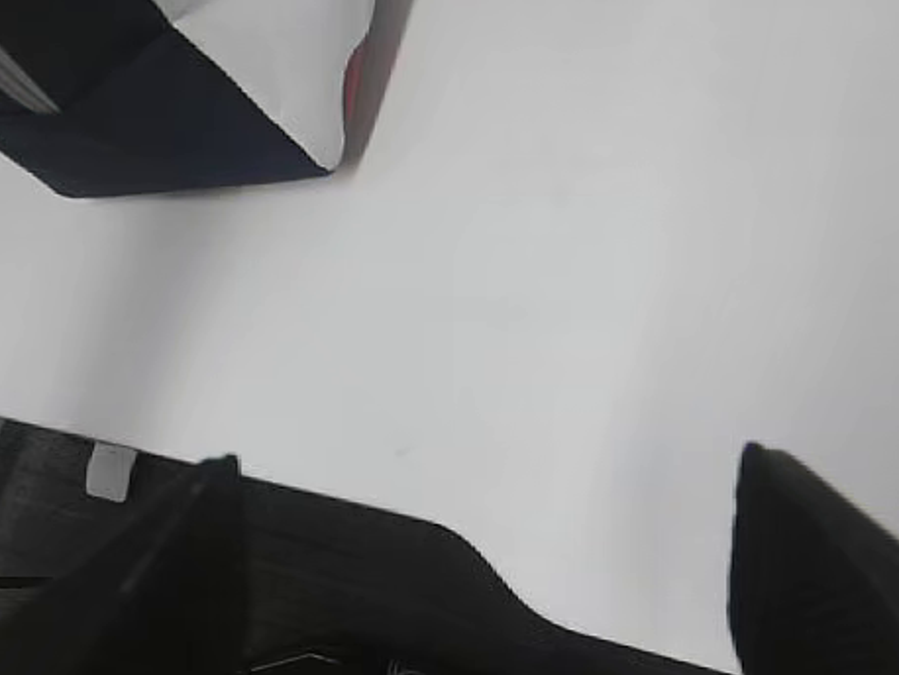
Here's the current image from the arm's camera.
### Approach-axis distance from fingertips to the bag @ <136, 38>, please. [mm] Just the number.
269

### From the jaws, how far left or right is the bag @ <136, 38>? [mm] Just the number. Count right as positive.
-123

